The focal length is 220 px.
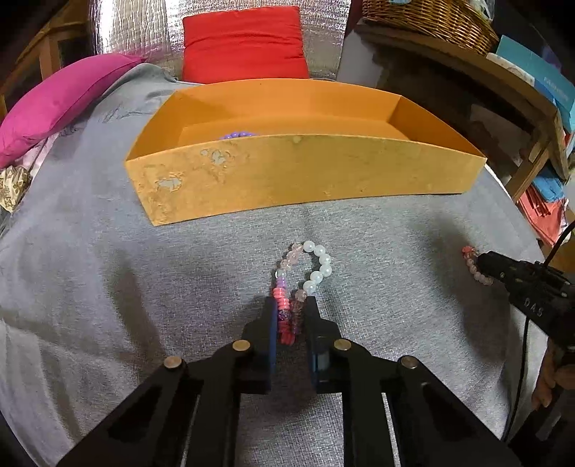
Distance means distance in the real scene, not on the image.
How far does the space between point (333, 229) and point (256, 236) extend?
5.8cm

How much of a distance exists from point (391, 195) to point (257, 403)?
0.20 meters

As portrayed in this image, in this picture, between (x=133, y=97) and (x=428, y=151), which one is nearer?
(x=428, y=151)

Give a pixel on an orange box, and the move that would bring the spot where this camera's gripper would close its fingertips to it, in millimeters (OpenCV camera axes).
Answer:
(302, 168), offset (10, -88, 14)

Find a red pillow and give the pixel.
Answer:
(244, 43)

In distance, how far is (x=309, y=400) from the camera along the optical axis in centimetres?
9.7

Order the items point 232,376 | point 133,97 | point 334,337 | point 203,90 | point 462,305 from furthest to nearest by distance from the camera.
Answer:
point 133,97
point 203,90
point 462,305
point 334,337
point 232,376

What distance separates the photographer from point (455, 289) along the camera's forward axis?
14.0 centimetres

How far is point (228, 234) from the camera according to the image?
0.506 feet

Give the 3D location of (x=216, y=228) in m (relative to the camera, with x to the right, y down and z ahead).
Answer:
(-0.052, -0.013, 0.156)

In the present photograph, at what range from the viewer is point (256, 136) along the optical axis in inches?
4.61

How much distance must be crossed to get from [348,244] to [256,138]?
0.10 m

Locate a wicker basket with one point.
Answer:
(427, 18)

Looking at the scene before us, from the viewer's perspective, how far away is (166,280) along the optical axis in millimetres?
132

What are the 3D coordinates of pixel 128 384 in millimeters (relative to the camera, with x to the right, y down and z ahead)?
(-98, 85, 89)

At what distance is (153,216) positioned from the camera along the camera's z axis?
0.467 feet

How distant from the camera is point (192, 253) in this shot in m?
0.14

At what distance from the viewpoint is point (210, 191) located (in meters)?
0.14

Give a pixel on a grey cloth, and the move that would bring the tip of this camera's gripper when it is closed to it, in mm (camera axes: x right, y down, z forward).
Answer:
[107,251], offset (-150, -30, 8)

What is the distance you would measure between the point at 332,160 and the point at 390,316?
0.368ft

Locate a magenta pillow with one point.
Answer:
(60, 100)

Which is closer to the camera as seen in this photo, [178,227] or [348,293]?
[348,293]
